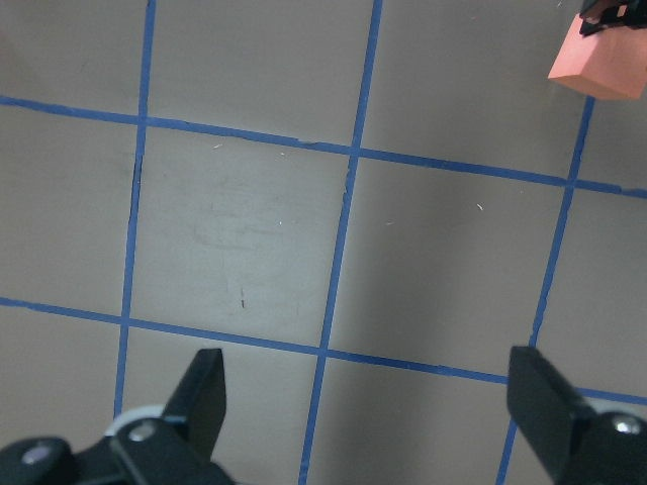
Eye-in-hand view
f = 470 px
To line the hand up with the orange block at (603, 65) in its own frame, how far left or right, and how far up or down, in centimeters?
22.3 centimeters to the right, then 13.8 centimeters up
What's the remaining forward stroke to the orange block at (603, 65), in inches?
11.8 inches
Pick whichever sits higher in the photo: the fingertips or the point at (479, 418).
the fingertips
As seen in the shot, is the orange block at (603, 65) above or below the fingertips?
above
